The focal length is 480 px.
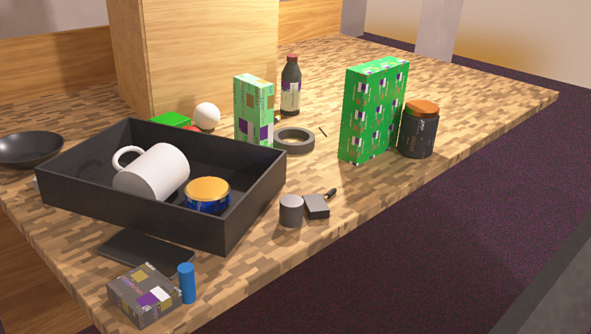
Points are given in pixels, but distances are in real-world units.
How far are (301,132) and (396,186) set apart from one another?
0.944 feet

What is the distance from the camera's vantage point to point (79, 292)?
0.69 m

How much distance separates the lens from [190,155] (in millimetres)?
1039

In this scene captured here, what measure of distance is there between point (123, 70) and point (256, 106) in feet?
1.56

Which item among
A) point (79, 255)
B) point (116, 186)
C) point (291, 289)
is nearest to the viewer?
point (79, 255)

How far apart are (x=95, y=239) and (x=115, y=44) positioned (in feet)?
2.17

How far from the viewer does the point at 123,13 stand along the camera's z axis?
1139mm

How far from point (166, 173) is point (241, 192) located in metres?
0.16

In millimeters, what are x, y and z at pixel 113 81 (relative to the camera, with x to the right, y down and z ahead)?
(-559, -262, 1463)

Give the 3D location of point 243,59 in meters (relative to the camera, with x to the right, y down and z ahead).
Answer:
(-0.135, -0.280, 1.243)

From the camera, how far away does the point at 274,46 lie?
128.1cm

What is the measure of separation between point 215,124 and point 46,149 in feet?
1.24

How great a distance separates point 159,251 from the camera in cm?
76.6

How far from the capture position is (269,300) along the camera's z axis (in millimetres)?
1914

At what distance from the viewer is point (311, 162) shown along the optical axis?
1.07m

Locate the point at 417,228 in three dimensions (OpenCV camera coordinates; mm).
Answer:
(608, 308, 2385)

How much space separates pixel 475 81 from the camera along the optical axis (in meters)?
1.62

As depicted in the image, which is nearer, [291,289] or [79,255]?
[79,255]

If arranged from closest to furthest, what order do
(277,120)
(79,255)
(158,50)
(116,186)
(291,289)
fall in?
(79,255) → (116,186) → (158,50) → (277,120) → (291,289)

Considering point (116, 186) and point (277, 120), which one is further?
point (277, 120)

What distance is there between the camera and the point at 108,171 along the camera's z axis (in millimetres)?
987

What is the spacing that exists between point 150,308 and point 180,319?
46 mm
